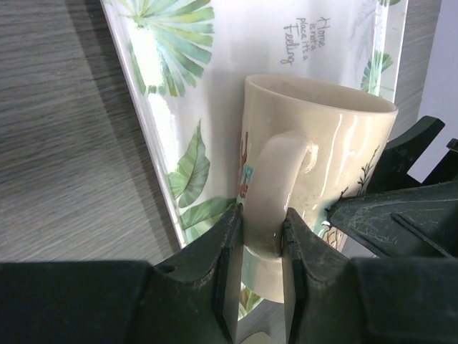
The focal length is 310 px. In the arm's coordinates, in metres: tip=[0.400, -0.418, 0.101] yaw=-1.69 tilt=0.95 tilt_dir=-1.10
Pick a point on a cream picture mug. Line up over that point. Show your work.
Cream picture mug: at (318, 125)
Spot straight below the gripper: (177, 174)
Error right in the picture: about 0.031 m
Error up in the picture: about 0.038 m
Picture right, in the arm's axes = (cos(yaw), sin(yaw)) = (cos(-1.69), sin(-1.69)) = (-0.119, -0.993)
Picture up, in the arm's axes = (-sin(yaw), cos(yaw)) = (0.993, -0.119)
Move = error right * picture right + error up * picture up = 0.031 * (-0.119, -0.993) + 0.038 * (0.993, -0.119) = (0.034, -0.035) m
Target = tip + move = (0.400, -0.418) + (0.034, -0.035) = (0.434, -0.453) m
Length of the move = sqrt(0.034^2 + (-0.035)^2) = 0.049 m
Lined up already (within 0.02 m)? 0.049 >= 0.02, so no
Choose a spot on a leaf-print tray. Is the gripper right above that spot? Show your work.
Leaf-print tray: at (193, 44)
Spot straight below the gripper: (177, 174)
Error right in the picture: about 0.015 m
Error up in the picture: about 0.074 m
Picture right, in the arm's axes = (cos(yaw), sin(yaw)) = (cos(-1.69), sin(-1.69)) = (-0.119, -0.993)
Picture up, in the arm's axes = (-sin(yaw), cos(yaw)) = (0.993, -0.119)
Move = error right * picture right + error up * picture up = 0.015 * (-0.119, -0.993) + 0.074 * (0.993, -0.119) = (0.072, -0.024) m
Target = tip + move = (0.400, -0.418) + (0.072, -0.024) = (0.472, -0.442) m
Length of the move = sqrt(0.072^2 + (-0.024)^2) = 0.076 m
Lined up (within 0.02 m)? 0.076 >= 0.02, so no
